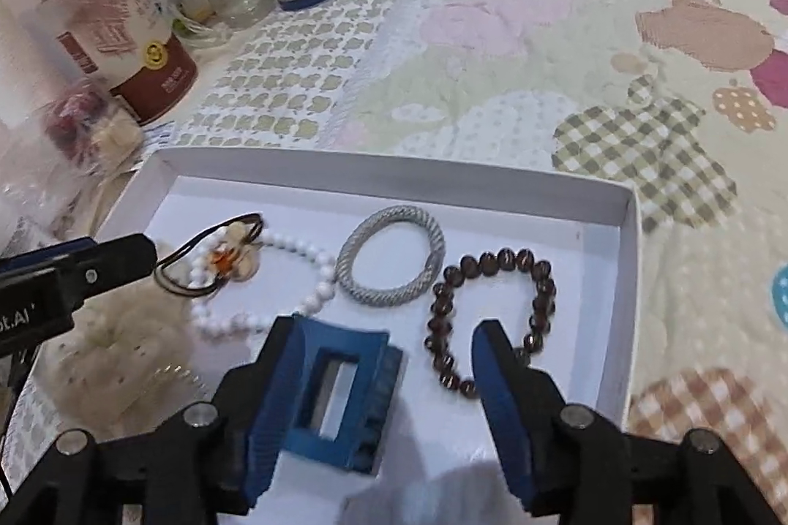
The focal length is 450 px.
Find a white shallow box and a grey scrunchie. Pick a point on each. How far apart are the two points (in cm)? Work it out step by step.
White shallow box: at (579, 224), depth ≈ 21.5 cm
Grey scrunchie: at (396, 213), depth ≈ 24.8 cm
Offset in the image plane ≈ 9.4 cm
Depth offset = 24.8 - 21.5 = 3.3 cm
Straight-line distance = sqrt(offset in the image plane^2 + depth offset^2) = sqrt(9.4^2 + 3.3^2) = 10.0 cm
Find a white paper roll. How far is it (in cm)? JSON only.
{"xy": [27, 82], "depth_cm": 33.7}
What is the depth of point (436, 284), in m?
0.213
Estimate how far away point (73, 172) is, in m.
0.346
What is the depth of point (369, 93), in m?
0.330
